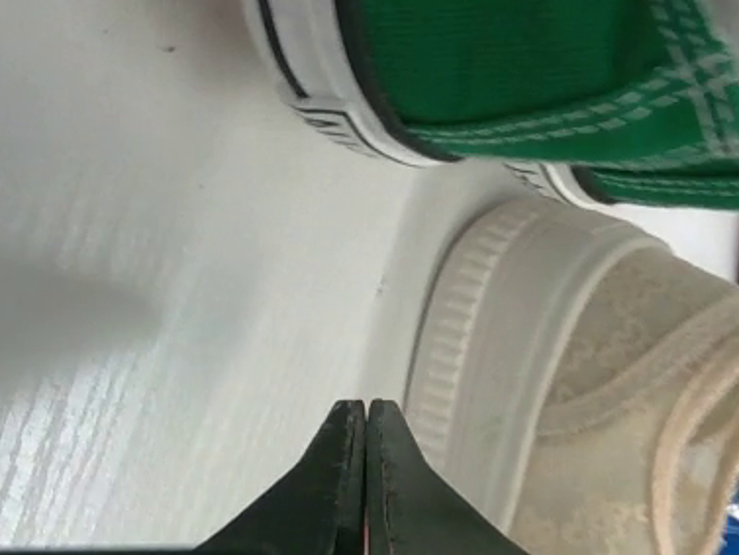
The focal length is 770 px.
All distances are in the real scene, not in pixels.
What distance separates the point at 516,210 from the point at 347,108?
115 millimetres

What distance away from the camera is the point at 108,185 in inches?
6.06

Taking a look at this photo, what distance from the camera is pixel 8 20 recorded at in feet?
0.45

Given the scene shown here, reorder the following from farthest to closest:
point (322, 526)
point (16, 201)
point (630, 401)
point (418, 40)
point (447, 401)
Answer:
point (447, 401) → point (630, 401) → point (16, 201) → point (418, 40) → point (322, 526)

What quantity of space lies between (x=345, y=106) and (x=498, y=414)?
0.11 m

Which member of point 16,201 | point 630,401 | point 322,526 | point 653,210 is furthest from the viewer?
point 653,210

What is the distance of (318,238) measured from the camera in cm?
19.4

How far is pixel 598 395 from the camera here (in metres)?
0.19

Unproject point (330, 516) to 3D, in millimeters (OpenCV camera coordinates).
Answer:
(-5, 28, 87)

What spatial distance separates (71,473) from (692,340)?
14.7cm

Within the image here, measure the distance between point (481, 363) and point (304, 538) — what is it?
13.8 cm

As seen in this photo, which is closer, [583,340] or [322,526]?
[322,526]

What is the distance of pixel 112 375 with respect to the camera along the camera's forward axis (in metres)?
0.16

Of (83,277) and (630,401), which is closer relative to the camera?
(83,277)

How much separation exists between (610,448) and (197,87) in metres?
0.13

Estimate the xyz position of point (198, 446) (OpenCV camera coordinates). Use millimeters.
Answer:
(-41, 40, 180)

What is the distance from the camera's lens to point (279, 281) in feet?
0.62

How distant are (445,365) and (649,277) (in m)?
0.06

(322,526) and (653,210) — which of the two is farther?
(653,210)

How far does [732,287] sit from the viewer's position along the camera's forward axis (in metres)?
0.20

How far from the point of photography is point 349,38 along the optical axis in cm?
11.8

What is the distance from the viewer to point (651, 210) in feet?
1.02

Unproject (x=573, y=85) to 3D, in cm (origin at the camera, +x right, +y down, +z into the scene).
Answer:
(2.8, -2.7, 10.9)
